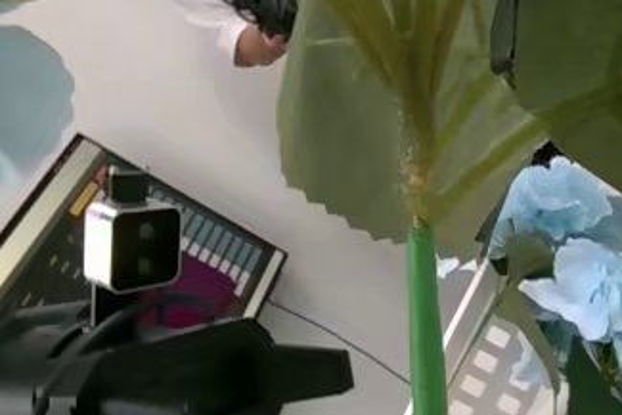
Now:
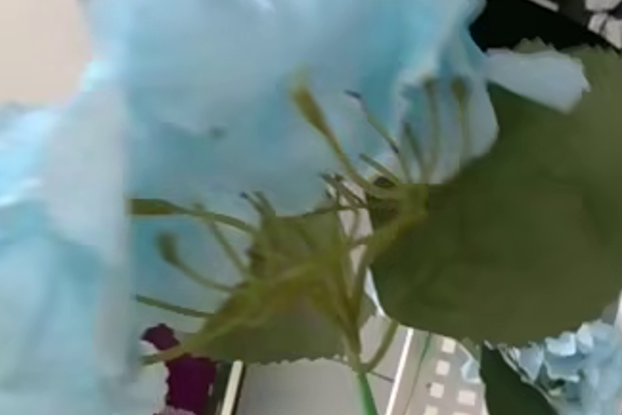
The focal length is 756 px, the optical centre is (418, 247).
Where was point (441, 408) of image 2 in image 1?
[476, 409]
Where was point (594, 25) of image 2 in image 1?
out of view
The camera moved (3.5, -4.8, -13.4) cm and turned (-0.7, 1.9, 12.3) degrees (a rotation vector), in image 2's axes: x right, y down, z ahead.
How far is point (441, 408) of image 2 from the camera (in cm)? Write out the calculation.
Same point in image 1: (476, 409)
Lens distortion: small
With the camera's turn undone = (476, 409) rotated by (0.7, -1.9, -12.3) degrees = (483, 386)
Disparity in x = 483 - 441 = 42 px
Pixels from centre = 483 - 418 = 65 px
Depth = (focal length * move right - pixels from centre * move ahead) / disparity = (756 * 3.5 - 65 * (-13.4)) / 42 = (2646 - (-871)) / 42 = 3517 / 42 = 83.7 cm
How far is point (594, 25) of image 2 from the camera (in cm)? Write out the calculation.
Same point in image 1: out of view, so can't triangulate
Depth by eye: about 233.4 cm
